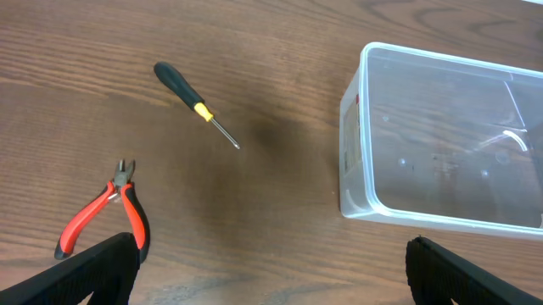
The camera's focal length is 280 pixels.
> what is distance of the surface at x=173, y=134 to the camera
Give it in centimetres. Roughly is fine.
Estimated at 33 cm.
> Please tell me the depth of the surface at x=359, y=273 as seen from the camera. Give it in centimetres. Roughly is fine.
30 cm or so.
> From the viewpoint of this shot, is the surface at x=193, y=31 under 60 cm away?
Yes.
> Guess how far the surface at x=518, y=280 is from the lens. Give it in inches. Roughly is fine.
That's 13 in.
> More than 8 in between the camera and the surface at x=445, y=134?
Yes.
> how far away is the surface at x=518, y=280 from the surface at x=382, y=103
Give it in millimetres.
roughly 264 mm
